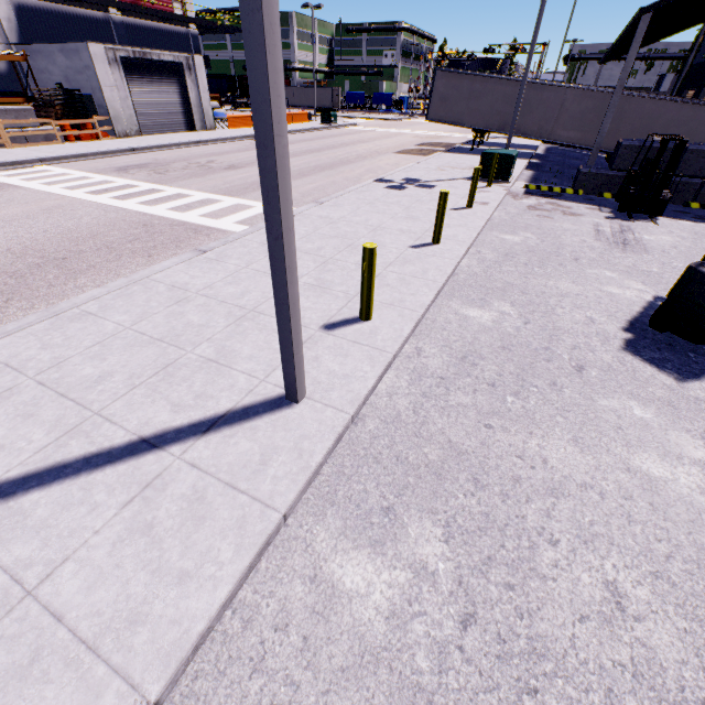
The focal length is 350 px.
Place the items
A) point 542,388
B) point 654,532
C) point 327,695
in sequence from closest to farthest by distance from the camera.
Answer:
point 327,695, point 654,532, point 542,388

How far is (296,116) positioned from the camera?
3869cm

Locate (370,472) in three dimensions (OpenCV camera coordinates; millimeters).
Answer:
(182, 1199, 3537)

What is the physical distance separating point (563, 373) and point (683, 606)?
278cm

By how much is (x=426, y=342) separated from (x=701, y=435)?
132 inches

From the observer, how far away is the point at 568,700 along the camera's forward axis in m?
2.23

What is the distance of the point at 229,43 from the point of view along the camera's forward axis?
7438 centimetres

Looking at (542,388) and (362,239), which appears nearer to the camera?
(542,388)

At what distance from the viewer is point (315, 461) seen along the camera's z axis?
345 centimetres

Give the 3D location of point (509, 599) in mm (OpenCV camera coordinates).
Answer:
(1188, 1872, 2668)

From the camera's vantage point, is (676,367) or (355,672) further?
(676,367)

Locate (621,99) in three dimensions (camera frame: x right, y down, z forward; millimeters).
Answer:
(14362, -13481, 18797)

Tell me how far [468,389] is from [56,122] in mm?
28131

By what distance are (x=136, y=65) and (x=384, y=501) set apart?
32.7m

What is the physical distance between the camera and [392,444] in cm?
382

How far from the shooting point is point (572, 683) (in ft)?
7.53

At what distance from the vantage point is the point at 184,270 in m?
6.96

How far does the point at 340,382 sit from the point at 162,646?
9.25 ft

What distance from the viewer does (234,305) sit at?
588 centimetres

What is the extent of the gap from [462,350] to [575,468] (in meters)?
2.14

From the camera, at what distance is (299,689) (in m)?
2.24

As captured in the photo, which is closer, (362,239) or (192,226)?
(362,239)

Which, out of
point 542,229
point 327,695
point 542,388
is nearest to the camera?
point 327,695
